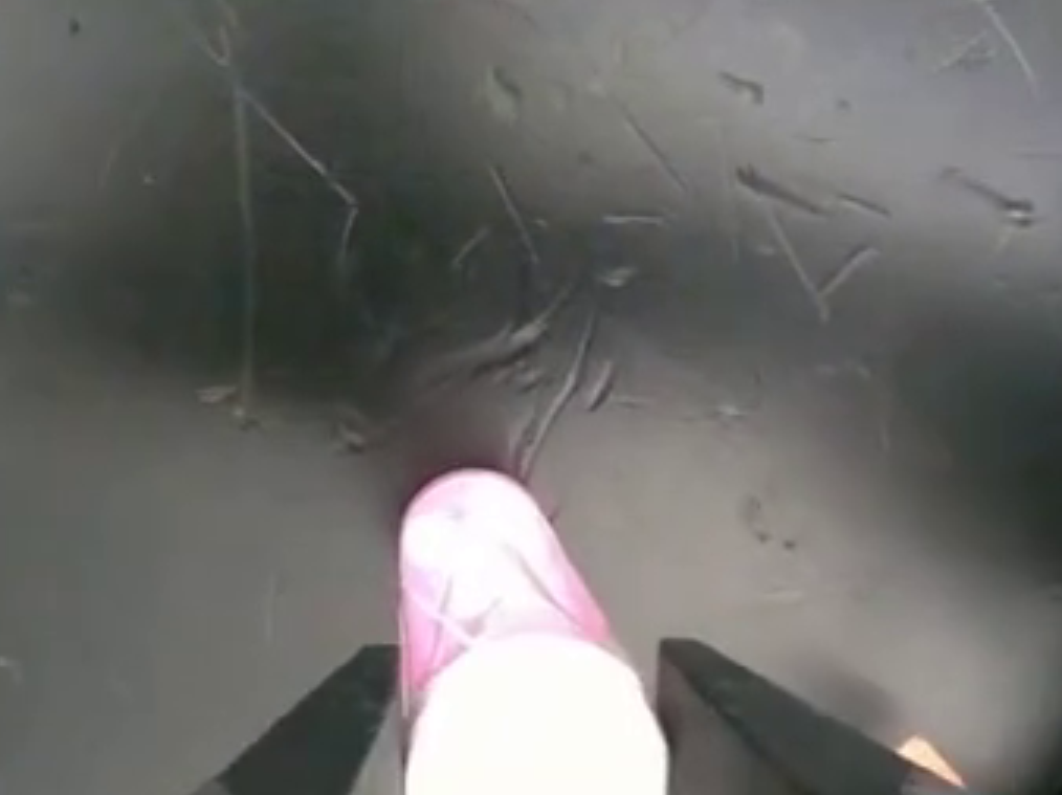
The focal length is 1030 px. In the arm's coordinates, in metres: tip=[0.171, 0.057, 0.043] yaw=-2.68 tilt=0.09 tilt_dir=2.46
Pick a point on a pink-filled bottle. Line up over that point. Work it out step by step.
Pink-filled bottle: at (538, 752)
Where the gripper would land: (552, 691)
Error right in the picture ≈ -0.004 m
Error up in the picture ≈ 0.005 m, ignoring height (the point only appears below the landing spot because of the viewpoint)
Picture right, in the arm's axes = (cos(yaw), sin(yaw)) = (cos(-2.68), sin(-2.68)) = (-0.895, -0.445)
Picture up, in the arm's axes = (-sin(yaw), cos(yaw)) = (0.445, -0.895)
Move = error right × picture right + error up × picture up = -0.004 × (-0.895, -0.445) + 0.005 × (0.445, -0.895) = (0.006, -0.003) m
New position = tip + move = (0.171, 0.057) + (0.006, -0.003) = (0.177, 0.054) m
Length of the move = √(0.006² + (-0.003)²) = 0.007 m
Lined up before moving (within 0.02 m)? 0.007 < 0.02, so yes
